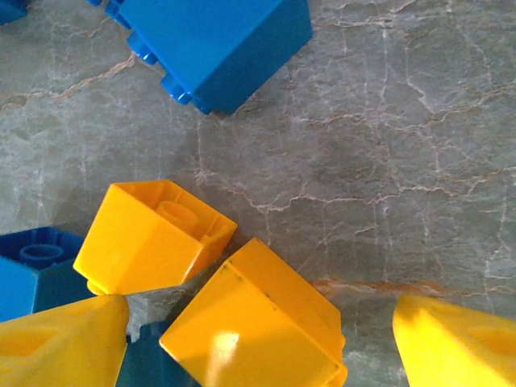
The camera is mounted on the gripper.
the orange lego @ (x=155, y=235) horizontal side vs hand:
left
sideways move to the blue brick @ (x=147, y=366):
37 mm left
fingertip-to-blue lego @ (x=40, y=281) lateral offset:
68 mm left
